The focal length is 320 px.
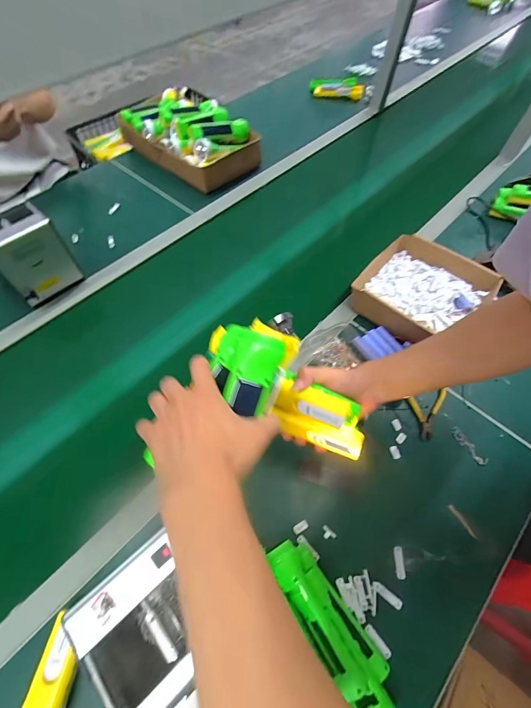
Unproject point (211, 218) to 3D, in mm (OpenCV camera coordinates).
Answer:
(-147, -364, 851)

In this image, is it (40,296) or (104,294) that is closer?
(40,296)

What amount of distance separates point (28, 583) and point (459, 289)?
40.75 inches

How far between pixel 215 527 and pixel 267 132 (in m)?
1.427

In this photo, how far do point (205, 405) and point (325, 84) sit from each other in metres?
1.446

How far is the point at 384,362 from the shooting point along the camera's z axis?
427 mm

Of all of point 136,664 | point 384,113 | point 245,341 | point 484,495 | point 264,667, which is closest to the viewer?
point 264,667

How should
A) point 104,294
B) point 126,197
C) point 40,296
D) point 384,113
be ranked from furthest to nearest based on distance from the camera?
point 384,113 > point 126,197 > point 104,294 > point 40,296

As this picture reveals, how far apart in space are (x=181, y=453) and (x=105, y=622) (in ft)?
0.699

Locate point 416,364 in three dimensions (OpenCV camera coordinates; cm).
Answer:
(18.8, 1.3, 41.9)

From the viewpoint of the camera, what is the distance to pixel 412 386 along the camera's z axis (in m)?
0.425

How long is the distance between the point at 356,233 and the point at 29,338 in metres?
1.370

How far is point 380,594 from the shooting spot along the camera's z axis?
447 millimetres

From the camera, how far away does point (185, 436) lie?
0.246 metres

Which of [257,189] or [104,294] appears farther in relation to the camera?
[257,189]

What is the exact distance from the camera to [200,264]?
91.6cm

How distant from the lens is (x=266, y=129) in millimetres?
1236

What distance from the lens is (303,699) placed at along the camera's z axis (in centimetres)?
12.9

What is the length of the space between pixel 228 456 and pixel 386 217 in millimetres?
1670

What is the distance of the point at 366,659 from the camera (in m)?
0.395

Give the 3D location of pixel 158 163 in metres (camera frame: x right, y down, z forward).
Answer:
(-0.324, -0.573, 0.946)

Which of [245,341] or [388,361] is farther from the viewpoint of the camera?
[388,361]

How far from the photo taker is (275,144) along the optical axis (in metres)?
1.286
